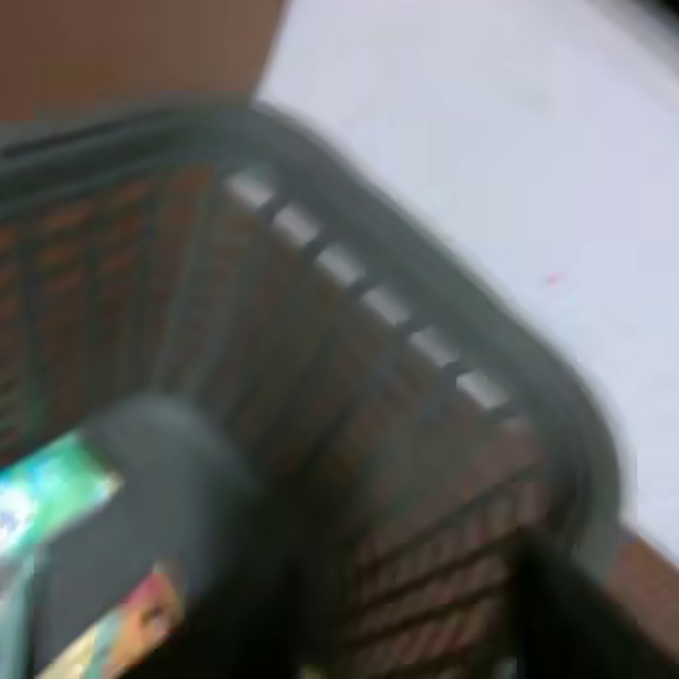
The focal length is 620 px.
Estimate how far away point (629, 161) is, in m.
0.491
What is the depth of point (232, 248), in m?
0.389
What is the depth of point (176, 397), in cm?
47.8
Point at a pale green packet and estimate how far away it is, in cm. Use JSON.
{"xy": [53, 487], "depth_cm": 40.6}
